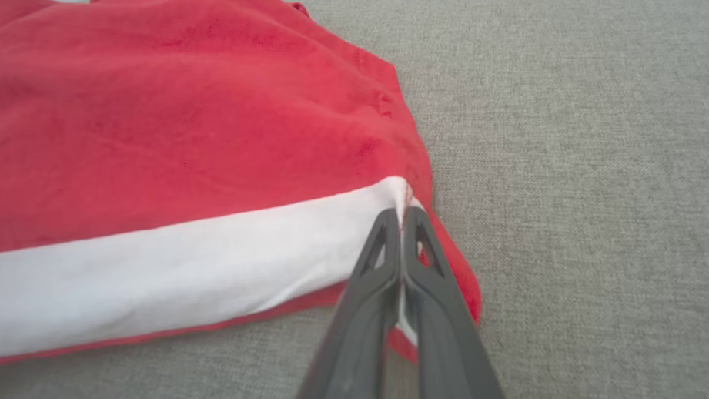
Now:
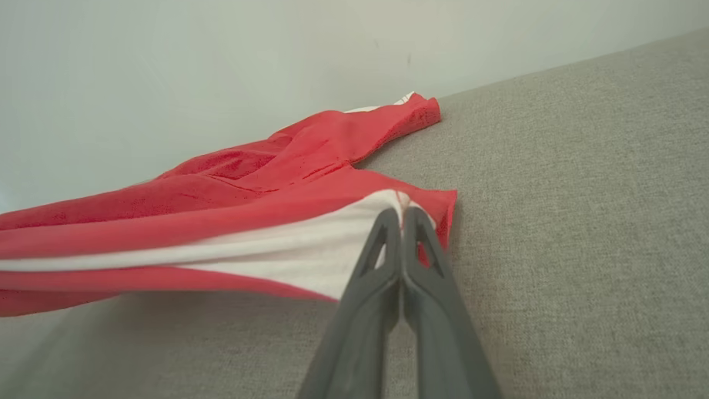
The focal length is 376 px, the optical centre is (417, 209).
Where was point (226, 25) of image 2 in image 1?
out of view
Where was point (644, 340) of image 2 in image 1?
[705, 74]
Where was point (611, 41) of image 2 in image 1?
out of view
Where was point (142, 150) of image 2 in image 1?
out of view
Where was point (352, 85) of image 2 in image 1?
out of view
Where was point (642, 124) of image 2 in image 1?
out of view
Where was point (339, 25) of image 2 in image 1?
out of view
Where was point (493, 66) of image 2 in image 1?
out of view
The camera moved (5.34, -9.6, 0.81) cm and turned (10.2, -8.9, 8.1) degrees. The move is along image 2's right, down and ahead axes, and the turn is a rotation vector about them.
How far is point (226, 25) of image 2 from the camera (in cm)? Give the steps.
Match in image 1: out of view, so can't triangulate
Depth ≈ 52.2 cm
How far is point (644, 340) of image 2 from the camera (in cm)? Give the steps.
Match in image 1: (705, 74)
Lens distortion: small
Corrected for the turn = (705, 74) rotated by (-10.2, 8.9, -8.1) degrees = (768, 87)
Shift in y = 87 − 340 = -253 px
Pixels from centre = 87 − 209 = -122 px
Depth = (focal length × move down − pixels from centre × move ahead) / shift = (376 × (-9.6) − (-122) × 0.81) / (-253) = (-3609.6 − (-98.82)) / (-253) = -3510.78 / (-253) = 13.9 cm
